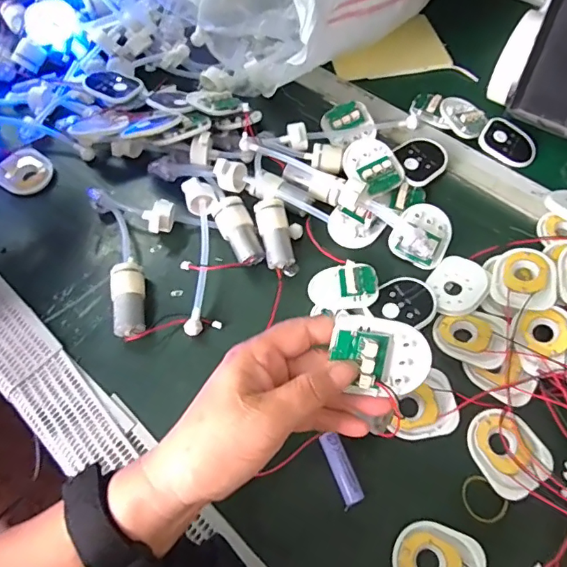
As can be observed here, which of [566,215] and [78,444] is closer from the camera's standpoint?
[78,444]

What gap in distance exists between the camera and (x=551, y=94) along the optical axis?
17.57 inches

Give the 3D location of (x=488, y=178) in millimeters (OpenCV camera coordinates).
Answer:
(202, -103, 458)

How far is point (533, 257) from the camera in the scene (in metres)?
0.396

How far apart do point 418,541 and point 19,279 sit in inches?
15.39

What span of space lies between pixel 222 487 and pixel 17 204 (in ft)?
1.224

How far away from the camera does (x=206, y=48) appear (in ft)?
1.778

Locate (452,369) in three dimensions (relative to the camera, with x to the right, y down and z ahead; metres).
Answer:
(0.134, 0.067, 0.381)

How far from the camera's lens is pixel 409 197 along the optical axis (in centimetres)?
44.3

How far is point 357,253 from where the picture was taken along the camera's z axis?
44.4 cm

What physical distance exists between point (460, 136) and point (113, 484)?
432 millimetres

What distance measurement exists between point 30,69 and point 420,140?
1.468ft

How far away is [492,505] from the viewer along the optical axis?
0.342 metres

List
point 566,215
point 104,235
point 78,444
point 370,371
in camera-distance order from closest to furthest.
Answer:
point 370,371 → point 78,444 → point 566,215 → point 104,235

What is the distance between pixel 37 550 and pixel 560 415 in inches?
13.41

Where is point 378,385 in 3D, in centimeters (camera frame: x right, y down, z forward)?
(5.6, 6.0, 28.6)

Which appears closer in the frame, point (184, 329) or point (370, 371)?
point (370, 371)

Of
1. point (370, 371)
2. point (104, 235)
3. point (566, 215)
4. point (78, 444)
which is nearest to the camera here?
point (370, 371)

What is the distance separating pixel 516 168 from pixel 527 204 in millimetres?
48

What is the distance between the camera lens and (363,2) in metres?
0.474

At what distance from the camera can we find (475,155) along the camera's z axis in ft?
1.547

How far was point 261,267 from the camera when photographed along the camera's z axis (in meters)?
0.433

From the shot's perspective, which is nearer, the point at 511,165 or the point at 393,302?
the point at 393,302
